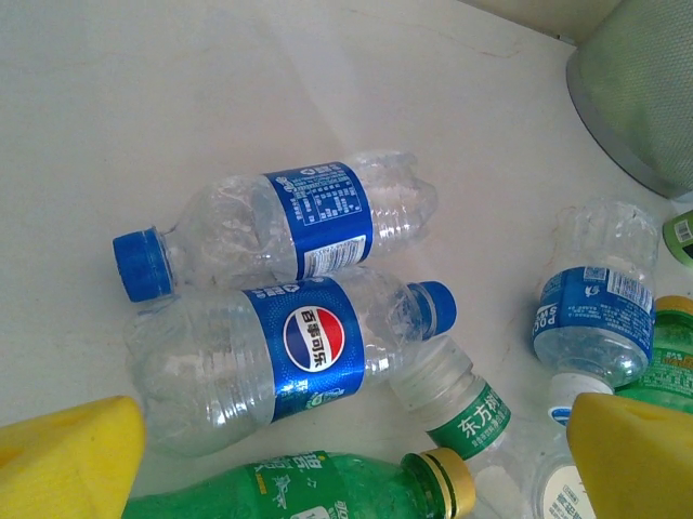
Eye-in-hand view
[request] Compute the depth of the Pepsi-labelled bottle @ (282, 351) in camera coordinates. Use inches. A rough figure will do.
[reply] Close to 6 in.
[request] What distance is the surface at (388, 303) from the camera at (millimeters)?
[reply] The surface at (388, 303) sits about 192 mm away.
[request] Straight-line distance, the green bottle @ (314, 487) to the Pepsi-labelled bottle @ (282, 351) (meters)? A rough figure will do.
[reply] I'd say 0.05 m.
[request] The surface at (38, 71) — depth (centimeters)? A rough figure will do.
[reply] Its depth is about 23 cm.
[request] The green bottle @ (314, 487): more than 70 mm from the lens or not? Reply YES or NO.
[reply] YES
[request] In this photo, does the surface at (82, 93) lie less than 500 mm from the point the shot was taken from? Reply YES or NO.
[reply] YES
